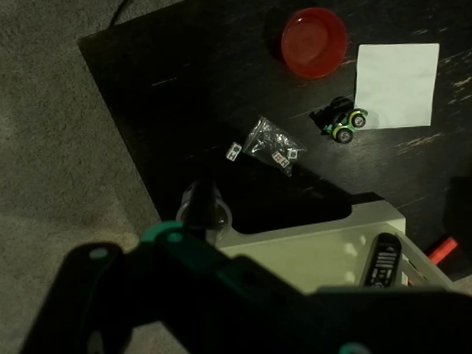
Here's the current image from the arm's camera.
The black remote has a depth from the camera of 0.840 meters.
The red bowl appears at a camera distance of 0.798 meters.
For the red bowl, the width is 0.119 meters.
